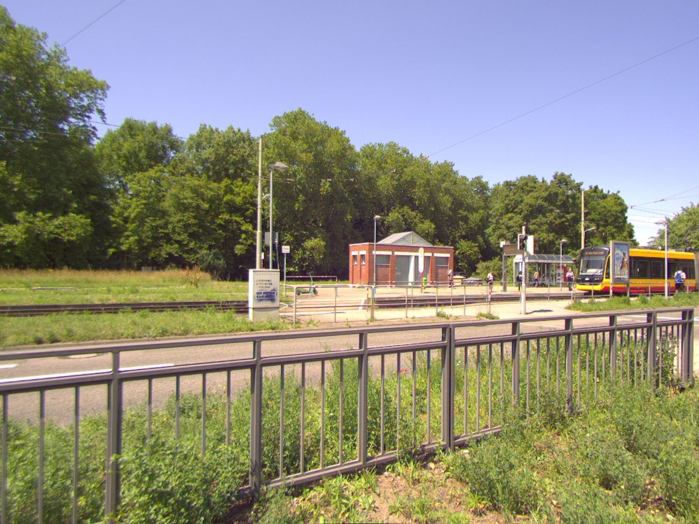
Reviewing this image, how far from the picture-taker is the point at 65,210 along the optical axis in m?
38.0

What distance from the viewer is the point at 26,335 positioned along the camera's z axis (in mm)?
8741

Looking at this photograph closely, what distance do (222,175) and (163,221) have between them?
1522 cm

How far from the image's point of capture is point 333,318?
12.7 meters

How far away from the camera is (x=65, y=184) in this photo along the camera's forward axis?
40.4 m

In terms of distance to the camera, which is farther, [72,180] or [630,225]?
[630,225]

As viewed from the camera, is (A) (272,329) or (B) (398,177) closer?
(A) (272,329)

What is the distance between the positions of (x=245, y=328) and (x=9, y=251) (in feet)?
112

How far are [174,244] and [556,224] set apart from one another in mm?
51343

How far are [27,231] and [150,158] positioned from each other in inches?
1186

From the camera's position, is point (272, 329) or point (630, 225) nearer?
point (272, 329)

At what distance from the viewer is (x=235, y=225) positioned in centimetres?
5118

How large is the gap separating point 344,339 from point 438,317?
482 cm

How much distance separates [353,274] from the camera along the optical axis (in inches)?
1358

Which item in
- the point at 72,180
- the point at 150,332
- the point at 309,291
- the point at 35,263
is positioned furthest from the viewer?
the point at 72,180

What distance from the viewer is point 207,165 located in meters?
63.0

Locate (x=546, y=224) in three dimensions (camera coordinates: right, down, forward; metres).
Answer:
(33.28, -6.05, 71.64)

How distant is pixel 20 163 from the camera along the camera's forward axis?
122ft

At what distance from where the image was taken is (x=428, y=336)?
403 inches

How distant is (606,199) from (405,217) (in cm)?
3211

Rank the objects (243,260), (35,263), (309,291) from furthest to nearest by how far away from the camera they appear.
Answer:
(243,260) → (35,263) → (309,291)

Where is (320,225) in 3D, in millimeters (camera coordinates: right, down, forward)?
(-4022, -4998, 60989)

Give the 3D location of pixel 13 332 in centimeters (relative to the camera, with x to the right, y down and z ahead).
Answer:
(-662, 134, 867)
